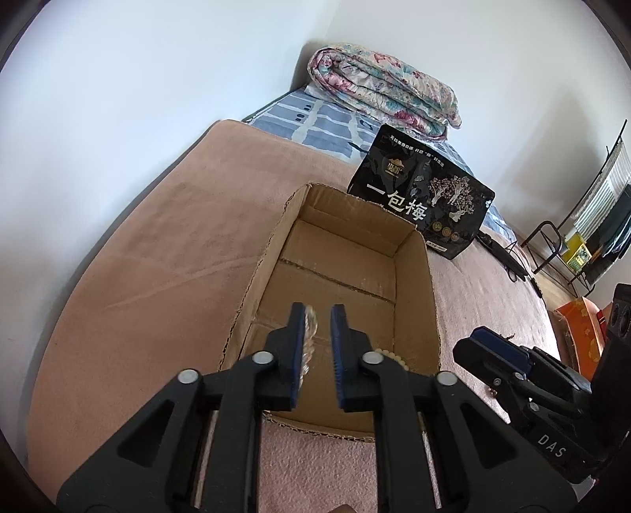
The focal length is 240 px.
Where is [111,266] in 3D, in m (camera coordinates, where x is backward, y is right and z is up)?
(-0.193, -0.222, -0.020)

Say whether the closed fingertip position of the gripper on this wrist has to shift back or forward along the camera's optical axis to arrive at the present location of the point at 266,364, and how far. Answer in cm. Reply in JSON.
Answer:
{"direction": "back", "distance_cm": 5.6}

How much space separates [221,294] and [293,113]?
2.202 ft

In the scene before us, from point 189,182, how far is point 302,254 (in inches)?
7.82

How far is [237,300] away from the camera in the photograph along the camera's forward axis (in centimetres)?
22.9

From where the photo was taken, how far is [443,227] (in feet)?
1.214

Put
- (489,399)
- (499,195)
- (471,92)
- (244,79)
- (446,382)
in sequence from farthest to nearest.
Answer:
1. (499,195)
2. (471,92)
3. (244,79)
4. (489,399)
5. (446,382)

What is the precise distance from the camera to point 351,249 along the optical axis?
325mm

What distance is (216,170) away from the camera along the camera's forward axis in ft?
1.139

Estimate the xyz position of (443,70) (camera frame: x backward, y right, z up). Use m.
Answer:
(-1.039, 0.780, 1.097)

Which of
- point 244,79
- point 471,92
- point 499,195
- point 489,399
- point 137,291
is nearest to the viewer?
point 137,291

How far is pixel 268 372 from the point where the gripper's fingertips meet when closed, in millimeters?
60

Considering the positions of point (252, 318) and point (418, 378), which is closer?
point (418, 378)

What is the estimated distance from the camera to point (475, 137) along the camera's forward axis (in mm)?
1301

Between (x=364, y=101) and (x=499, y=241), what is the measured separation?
0.781 meters

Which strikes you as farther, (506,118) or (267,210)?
(506,118)

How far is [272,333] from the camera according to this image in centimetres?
9.6

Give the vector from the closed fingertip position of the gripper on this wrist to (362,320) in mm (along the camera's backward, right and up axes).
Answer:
(-128, 52, -45)

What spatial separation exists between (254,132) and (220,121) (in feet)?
0.262

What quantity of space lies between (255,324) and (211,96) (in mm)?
402

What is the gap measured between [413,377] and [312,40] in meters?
1.229

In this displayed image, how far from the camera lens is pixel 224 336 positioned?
20.1cm

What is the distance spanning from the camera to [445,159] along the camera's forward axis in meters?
0.319

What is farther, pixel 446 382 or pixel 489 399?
pixel 489 399

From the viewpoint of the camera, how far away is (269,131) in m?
0.533

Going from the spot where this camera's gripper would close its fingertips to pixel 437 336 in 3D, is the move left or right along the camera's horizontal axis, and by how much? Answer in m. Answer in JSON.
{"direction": "right", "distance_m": 0.115}

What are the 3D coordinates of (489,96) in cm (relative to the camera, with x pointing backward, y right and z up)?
(-106.0, 114.6, 101.0)
